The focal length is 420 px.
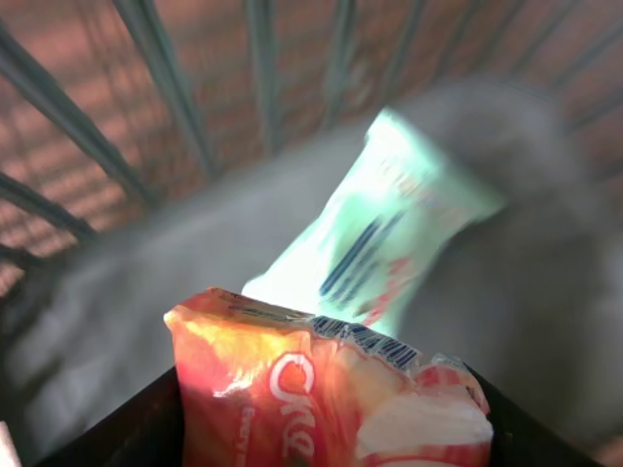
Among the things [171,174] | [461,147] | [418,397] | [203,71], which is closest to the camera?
[418,397]

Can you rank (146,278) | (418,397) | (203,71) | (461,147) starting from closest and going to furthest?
1. (418,397)
2. (203,71)
3. (146,278)
4. (461,147)

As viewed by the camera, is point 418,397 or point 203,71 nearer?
point 418,397

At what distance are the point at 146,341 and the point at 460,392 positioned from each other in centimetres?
20.3

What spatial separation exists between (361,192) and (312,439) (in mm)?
174

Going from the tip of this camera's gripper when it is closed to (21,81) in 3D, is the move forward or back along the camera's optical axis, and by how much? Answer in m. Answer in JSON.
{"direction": "forward", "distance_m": 0.025}

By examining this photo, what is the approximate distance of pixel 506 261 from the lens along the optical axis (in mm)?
257

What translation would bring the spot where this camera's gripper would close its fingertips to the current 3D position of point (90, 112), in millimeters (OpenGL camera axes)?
(-77, 76, -50)

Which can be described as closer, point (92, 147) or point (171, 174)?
point (92, 147)

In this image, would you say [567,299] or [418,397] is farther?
[567,299]

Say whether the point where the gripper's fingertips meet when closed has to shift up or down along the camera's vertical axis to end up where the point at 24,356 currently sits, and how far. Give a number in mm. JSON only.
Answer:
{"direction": "down", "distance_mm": 32}

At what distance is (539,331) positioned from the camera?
0.25 meters

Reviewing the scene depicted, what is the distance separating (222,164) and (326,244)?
0.231 feet

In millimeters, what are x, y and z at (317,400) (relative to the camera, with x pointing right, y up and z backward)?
(1, -29, -72)

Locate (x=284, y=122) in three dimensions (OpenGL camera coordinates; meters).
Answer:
(-0.014, 0.057, -0.218)

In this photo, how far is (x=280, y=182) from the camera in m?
0.25

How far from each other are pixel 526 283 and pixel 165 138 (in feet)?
0.72

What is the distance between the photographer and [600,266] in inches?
10.30

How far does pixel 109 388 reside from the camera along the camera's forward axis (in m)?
0.23

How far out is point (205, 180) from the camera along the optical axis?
0.23 m

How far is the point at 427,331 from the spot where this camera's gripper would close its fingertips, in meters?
0.17

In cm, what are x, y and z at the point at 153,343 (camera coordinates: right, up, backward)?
(-8.8, -6.1, -23.5)

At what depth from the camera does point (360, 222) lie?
0.23 metres

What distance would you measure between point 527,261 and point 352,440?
0.751 feet

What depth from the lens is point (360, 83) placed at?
22.0cm

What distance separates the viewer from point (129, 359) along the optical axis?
232 millimetres

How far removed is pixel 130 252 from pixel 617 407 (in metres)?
0.30
